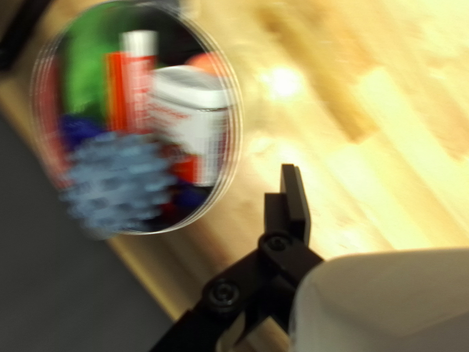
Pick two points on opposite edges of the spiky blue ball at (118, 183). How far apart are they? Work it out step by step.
Physical span ≈ 7.6 cm
Opposite edges: (78, 147), (156, 217)
Apparent span = sqrt((156 - 78)^2 + (217 - 147)^2) = 105 px
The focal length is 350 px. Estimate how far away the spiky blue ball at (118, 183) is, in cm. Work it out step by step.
Distance = focal length * physical span / apparent span = 350 * 7.6 / 105 = 25.3 cm
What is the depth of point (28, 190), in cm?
49.1
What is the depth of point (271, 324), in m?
0.483
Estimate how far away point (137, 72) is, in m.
0.277
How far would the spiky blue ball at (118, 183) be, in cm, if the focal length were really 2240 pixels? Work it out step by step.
Distance = focal length * physical span / apparent span = 2240 * 7.6 / 105 = 162.1 cm
